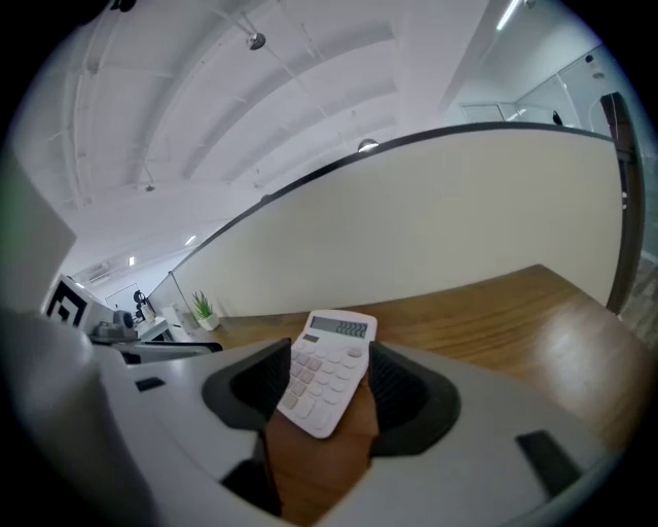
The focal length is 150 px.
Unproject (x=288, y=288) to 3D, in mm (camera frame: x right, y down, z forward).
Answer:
(-96, 59, 349)

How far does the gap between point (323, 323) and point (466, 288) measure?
0.250m

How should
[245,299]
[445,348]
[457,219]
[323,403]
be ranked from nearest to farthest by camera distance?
[323,403], [445,348], [457,219], [245,299]

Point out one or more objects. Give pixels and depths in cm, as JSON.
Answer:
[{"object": "calculator", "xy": [329, 374], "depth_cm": 15.0}]

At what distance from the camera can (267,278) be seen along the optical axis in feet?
1.181

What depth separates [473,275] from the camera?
21.4cm

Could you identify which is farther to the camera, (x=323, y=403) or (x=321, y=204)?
(x=321, y=204)

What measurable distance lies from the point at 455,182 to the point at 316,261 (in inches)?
10.98

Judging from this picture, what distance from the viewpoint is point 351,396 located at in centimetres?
12.2

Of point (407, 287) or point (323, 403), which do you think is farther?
point (407, 287)

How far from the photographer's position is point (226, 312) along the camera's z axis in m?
0.482

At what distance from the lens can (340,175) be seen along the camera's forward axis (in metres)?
0.238

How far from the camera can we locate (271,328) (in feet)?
1.070

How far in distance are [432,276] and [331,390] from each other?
23.3 cm

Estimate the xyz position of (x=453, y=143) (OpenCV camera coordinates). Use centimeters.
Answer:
(19.0, -18.4, 16.4)

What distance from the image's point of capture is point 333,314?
0.736 ft

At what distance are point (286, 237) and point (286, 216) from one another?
42 millimetres

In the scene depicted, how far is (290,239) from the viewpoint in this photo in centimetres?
30.6
